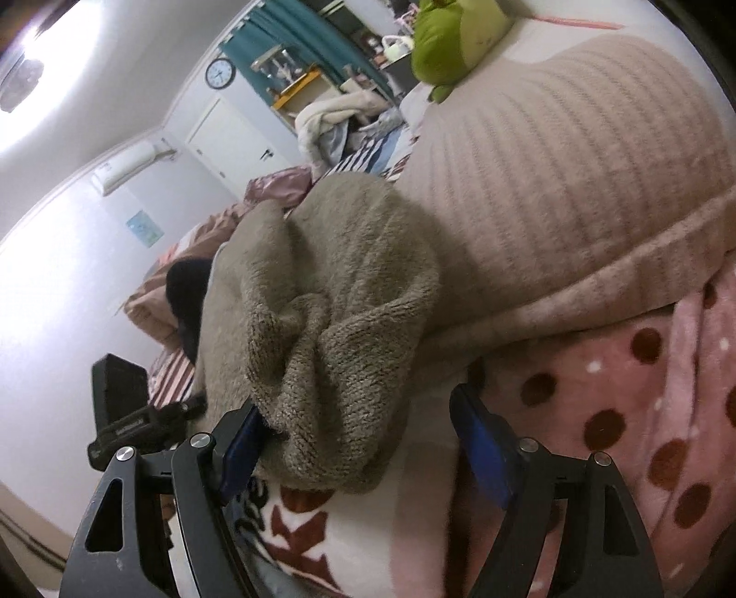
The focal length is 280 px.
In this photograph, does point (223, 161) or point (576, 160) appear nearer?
point (576, 160)

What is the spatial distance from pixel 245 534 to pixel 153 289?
37.63 inches

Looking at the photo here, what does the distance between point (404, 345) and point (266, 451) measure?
0.213ft

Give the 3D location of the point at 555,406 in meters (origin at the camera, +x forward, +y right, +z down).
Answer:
(0.098, 0.084, 0.041)

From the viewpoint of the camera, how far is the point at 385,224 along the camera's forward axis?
0.358ft

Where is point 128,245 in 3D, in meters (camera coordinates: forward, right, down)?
(2.071, -2.376, -0.682)

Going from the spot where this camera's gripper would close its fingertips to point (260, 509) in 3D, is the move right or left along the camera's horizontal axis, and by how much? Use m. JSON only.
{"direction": "left", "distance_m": 0.090}

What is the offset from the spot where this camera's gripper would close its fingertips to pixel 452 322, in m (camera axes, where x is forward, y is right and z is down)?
(0.015, 0.045, -0.031)

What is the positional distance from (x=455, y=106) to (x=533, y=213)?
344 millimetres

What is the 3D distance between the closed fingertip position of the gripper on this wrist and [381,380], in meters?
0.039

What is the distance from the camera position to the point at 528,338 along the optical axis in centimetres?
12.5

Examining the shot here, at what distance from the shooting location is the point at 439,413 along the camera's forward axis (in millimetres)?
142

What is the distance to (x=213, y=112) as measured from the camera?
2460 mm

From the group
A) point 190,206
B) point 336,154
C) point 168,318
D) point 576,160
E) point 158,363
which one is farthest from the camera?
point 190,206

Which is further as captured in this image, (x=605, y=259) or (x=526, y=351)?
(x=526, y=351)

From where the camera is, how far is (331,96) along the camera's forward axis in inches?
84.83

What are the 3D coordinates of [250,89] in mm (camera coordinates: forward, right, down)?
(2260, -1278, -2508)

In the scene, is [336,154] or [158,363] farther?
[336,154]

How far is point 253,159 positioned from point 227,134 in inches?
19.88

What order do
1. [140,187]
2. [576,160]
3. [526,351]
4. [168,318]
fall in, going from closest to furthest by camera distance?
[576,160], [526,351], [168,318], [140,187]

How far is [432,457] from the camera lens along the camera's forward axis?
0.419 ft

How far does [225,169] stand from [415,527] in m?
4.050

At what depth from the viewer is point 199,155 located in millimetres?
2917

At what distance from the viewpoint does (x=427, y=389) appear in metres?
0.158

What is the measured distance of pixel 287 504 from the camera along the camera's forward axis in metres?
0.175

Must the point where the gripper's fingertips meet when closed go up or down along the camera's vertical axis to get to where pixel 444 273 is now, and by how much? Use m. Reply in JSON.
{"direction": "up", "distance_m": 0.056}

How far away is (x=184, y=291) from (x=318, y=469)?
1.781 ft
